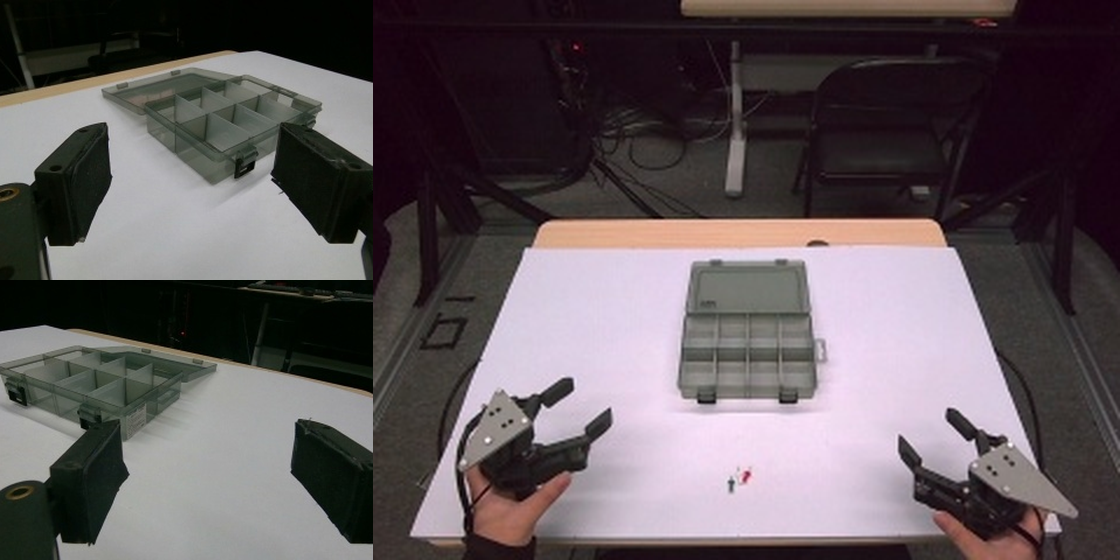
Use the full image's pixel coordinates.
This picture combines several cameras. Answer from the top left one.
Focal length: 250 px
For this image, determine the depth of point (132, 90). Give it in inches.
17.0

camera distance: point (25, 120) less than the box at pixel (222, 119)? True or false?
False.

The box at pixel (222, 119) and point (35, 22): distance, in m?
1.554

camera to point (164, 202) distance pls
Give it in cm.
23.4

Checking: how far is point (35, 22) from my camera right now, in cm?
138.6

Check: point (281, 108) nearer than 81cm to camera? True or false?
True.

